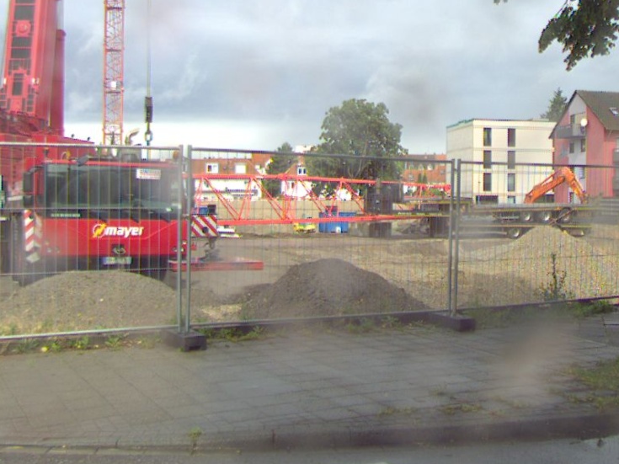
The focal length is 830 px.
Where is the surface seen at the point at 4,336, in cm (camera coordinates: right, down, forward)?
(-293, 97, 822)

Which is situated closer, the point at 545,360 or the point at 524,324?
the point at 545,360

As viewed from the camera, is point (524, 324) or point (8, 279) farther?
point (8, 279)

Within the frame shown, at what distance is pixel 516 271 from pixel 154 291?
15.5 meters

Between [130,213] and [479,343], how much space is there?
902cm

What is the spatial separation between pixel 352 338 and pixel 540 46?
6.52m

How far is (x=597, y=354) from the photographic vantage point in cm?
816

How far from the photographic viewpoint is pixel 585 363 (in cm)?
783

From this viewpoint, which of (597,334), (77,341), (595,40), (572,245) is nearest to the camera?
(77,341)

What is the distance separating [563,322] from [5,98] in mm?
18674

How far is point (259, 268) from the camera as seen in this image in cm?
1996

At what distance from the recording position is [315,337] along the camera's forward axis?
9.09 meters

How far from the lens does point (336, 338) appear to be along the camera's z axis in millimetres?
9015

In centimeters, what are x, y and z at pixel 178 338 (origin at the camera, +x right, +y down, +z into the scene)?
(-130, 103, 847)

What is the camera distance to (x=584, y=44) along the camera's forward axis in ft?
43.0

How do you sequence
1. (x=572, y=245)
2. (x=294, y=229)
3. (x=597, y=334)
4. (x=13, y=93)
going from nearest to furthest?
1. (x=597, y=334)
2. (x=13, y=93)
3. (x=572, y=245)
4. (x=294, y=229)

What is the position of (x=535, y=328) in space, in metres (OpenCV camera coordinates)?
(2.73, 1.10, 9.90)

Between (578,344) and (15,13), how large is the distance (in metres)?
20.6

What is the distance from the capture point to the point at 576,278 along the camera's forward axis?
26.4 metres

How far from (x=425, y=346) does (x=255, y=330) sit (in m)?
1.88

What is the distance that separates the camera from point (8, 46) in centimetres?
2428

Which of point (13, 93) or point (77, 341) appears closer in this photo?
point (77, 341)

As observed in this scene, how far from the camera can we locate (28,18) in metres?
24.4
